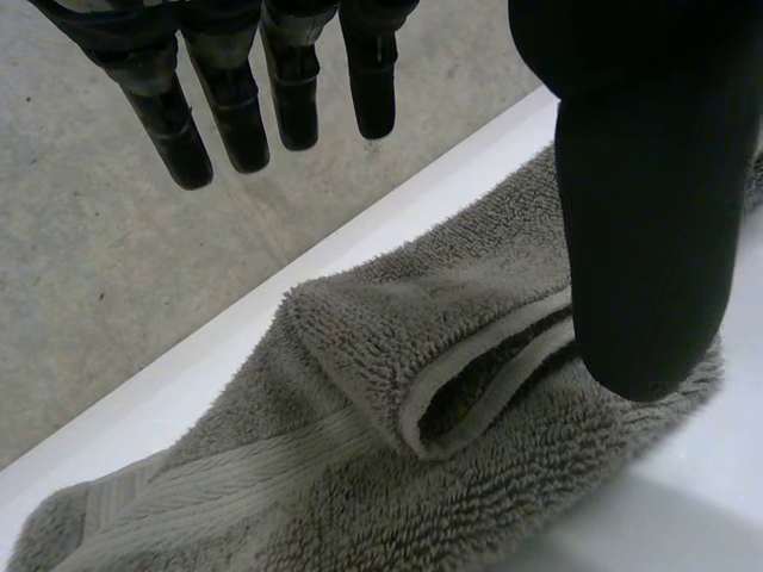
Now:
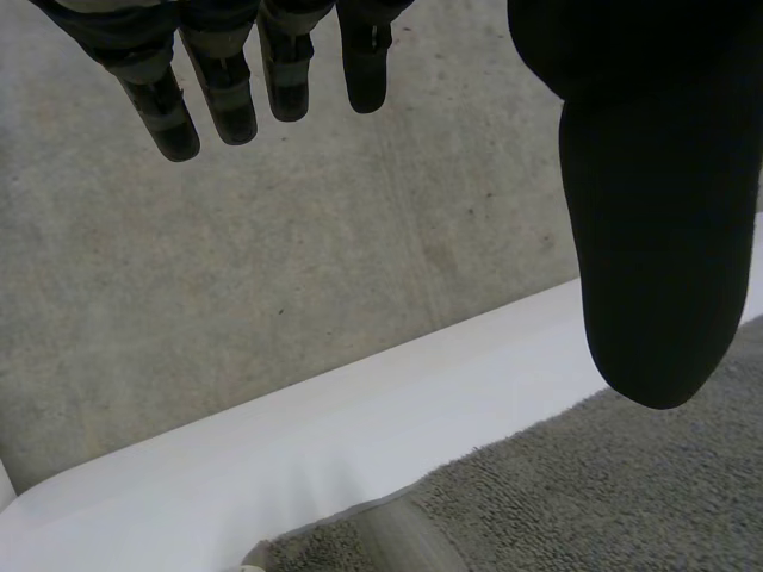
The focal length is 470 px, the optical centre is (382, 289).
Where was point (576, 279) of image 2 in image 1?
[411, 177]
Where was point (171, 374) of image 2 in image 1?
out of view
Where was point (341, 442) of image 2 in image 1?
[175, 412]
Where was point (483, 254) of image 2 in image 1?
[310, 176]
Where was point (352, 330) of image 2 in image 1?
[192, 293]
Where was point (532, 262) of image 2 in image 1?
[363, 172]
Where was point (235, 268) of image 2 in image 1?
[25, 264]
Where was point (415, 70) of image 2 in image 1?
out of view
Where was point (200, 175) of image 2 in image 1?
out of view
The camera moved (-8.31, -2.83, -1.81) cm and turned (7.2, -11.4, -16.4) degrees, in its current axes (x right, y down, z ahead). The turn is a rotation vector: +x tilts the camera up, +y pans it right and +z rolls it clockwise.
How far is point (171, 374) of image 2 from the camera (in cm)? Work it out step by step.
Same point in image 1: out of view, so can't triangulate
Estimated depth ≈ 59.3 cm
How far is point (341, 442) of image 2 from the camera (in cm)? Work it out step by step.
Same point in image 1: (175, 412)
Lens distortion: small
Corrected for the turn = (175, 412) rotated by (-7.2, 11.4, 16.4) degrees = (240, 416)
Parallax in x = 240 - 341 = -101 px
Pixels from centre = 240 - 382 = -142 px
Depth = (focal length × move right - pixels from centre × move ahead) / parallax = (470 × (-8.31) - (-142) × (-1.81)) / (-101) = (-3905.7 - 257.02) / (-101) = -4162.72 / (-101) = 41.2 cm
